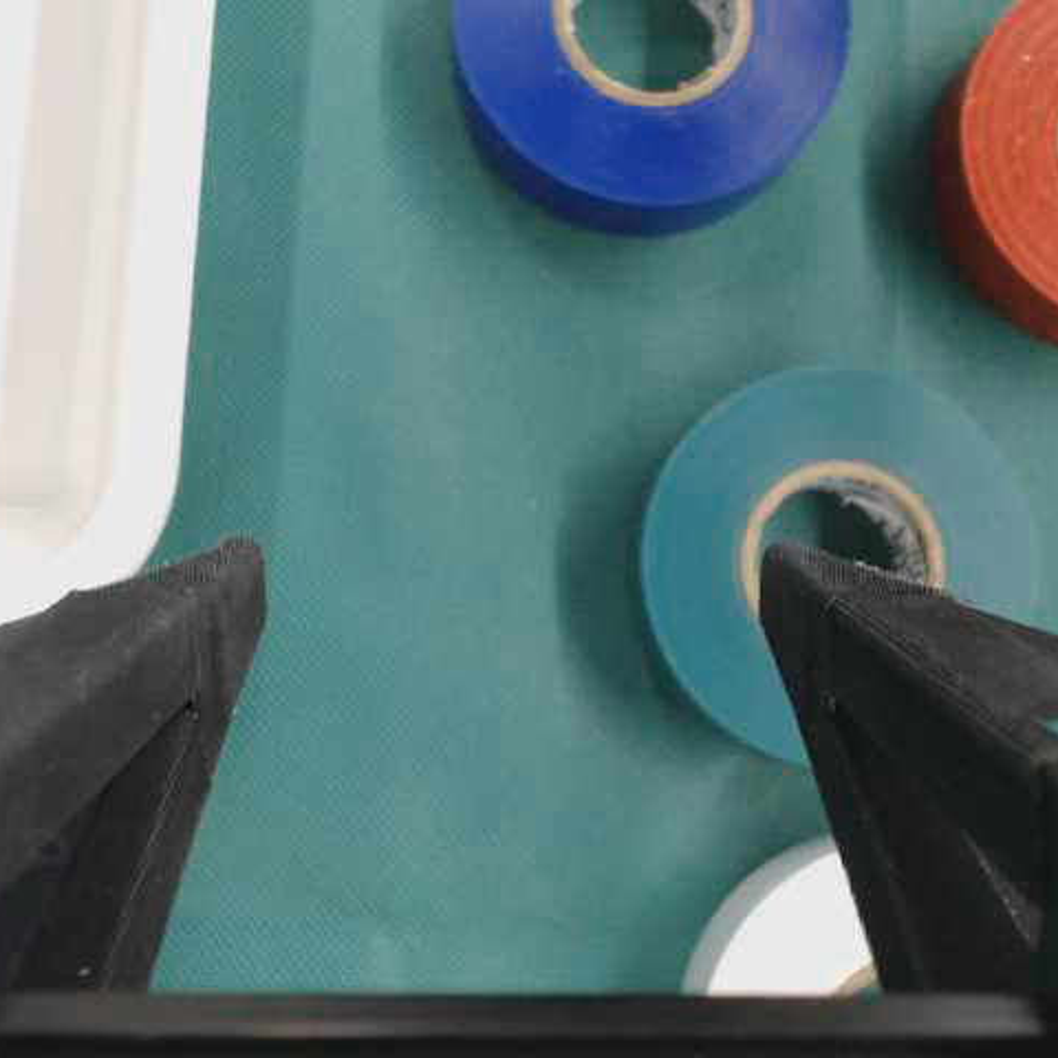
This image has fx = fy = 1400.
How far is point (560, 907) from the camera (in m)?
0.258
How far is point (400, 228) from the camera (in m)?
0.272
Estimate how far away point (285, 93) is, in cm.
27.4
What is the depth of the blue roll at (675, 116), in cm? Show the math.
Real size ≈ 6.6 cm
Endpoints: (468, 116), (823, 116)
Size in pixels = 823 - 468 = 355 px
Distance = focal length × real size / size in pixels = 1400 × 6.6 / 355 = 26.0 cm
